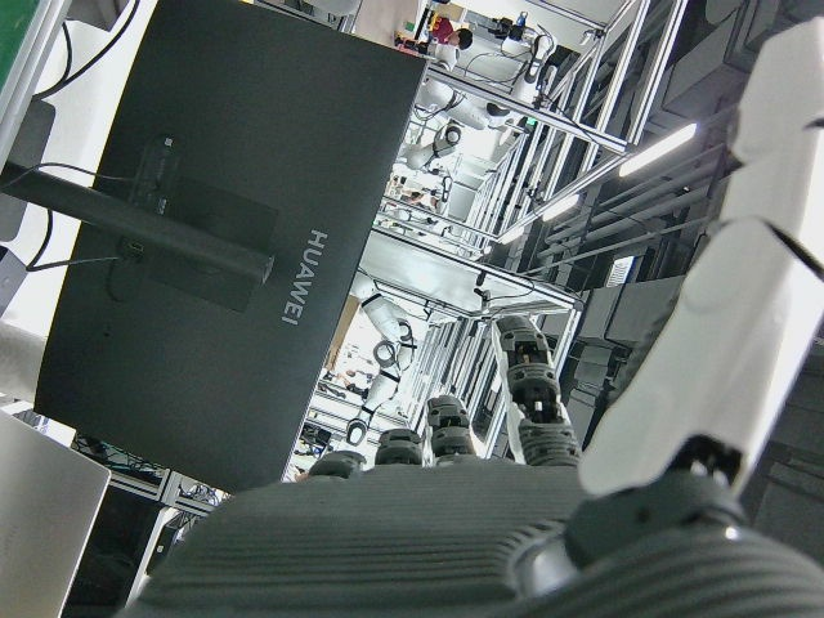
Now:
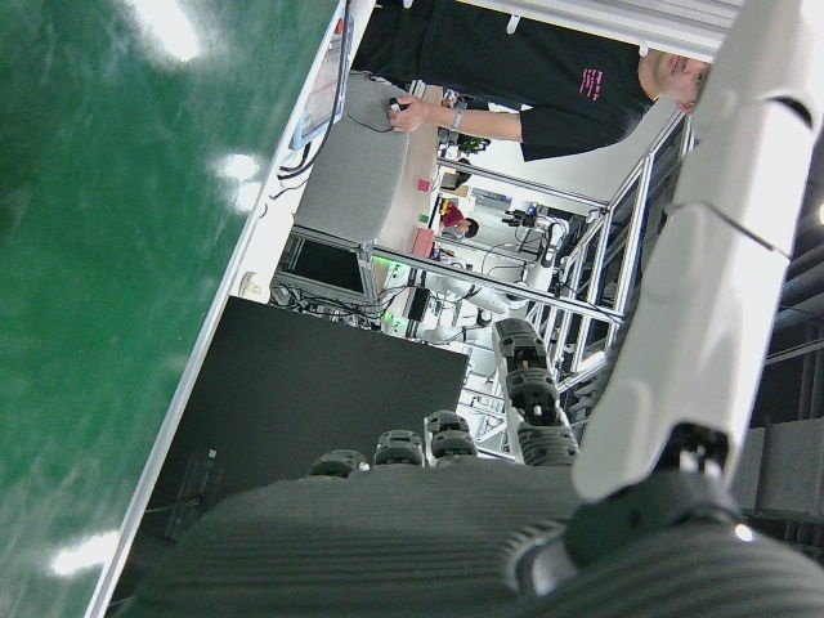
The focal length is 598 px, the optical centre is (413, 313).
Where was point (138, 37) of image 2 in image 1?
out of view
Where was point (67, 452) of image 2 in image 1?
out of view
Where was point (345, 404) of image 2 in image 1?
[301, 102]
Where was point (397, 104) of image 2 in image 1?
out of view
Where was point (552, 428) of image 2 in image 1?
on the gripper
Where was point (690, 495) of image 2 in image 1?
on the gripper
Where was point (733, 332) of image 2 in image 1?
moved
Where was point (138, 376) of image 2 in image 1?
out of view
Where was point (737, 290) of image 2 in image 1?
moved
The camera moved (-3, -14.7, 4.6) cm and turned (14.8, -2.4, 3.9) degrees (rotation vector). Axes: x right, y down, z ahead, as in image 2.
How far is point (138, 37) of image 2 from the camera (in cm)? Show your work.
In image 1: out of view, so can't triangulate
Depth ≈ 14.6 cm
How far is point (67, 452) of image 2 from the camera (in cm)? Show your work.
In image 1: out of view, so can't triangulate
Depth ≈ 17.8 cm
